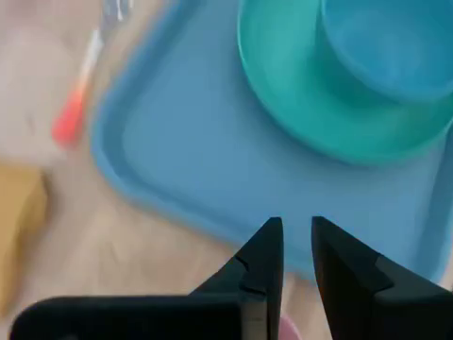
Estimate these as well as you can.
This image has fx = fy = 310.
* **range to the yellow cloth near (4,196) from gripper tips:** 25.6 centimetres
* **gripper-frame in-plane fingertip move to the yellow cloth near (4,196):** 22.0 centimetres to the left / 4.5 centimetres down
